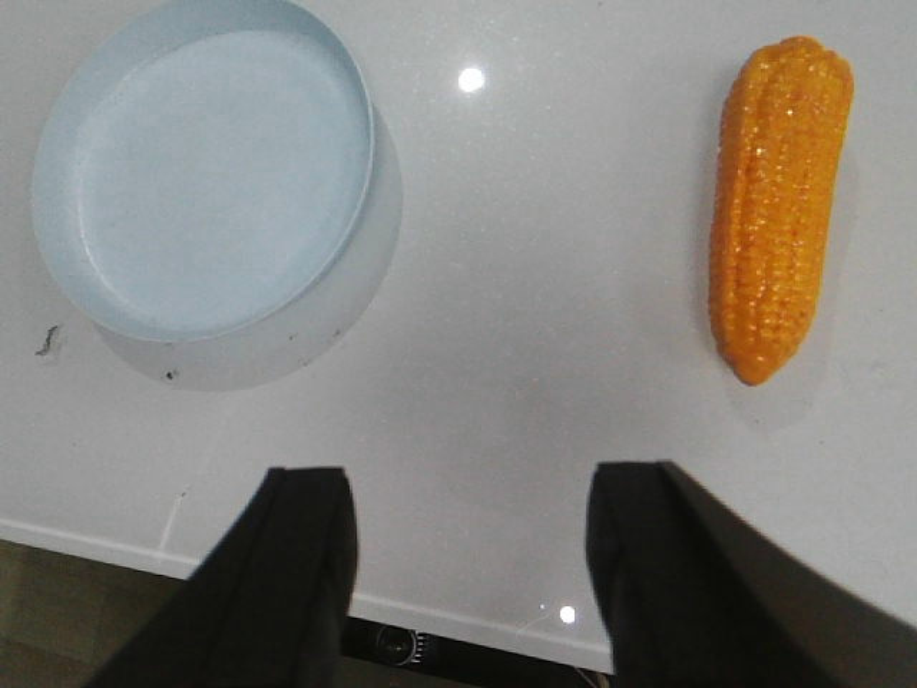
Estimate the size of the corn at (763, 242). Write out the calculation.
Physical size ≈ 13.3 cm
Edges: (741, 378), (798, 38)
Size in the image = √((798 − 741)² + (378 − 38)²) = 345 px
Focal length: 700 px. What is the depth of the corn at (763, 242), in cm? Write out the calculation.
Depth = focal length × physical size / size in the image = 700 × 13.3 / 345 = 27.0 cm
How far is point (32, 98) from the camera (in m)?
0.399
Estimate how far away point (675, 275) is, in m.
0.305
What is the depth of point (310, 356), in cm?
33.2
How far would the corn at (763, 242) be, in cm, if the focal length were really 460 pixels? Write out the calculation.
Depth = focal length × physical size / size in the image = 460 × 13.3 / 345 = 17.7 cm
